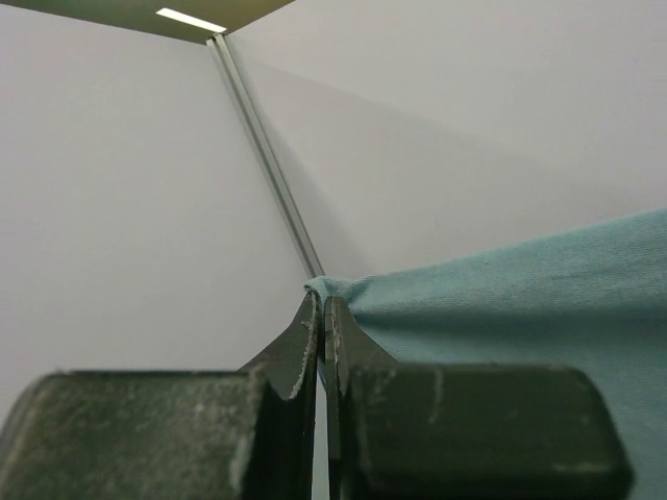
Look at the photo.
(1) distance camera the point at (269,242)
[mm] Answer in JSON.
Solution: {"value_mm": 746}
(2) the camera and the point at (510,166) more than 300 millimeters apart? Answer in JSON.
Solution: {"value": true}
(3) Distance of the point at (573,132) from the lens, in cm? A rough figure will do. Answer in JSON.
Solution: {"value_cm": 69}
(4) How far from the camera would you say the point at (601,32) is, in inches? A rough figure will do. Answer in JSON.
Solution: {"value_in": 25}
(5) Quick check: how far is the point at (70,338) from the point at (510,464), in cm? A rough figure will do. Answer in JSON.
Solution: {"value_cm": 47}
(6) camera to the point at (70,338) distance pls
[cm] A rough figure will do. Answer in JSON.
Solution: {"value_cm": 41}
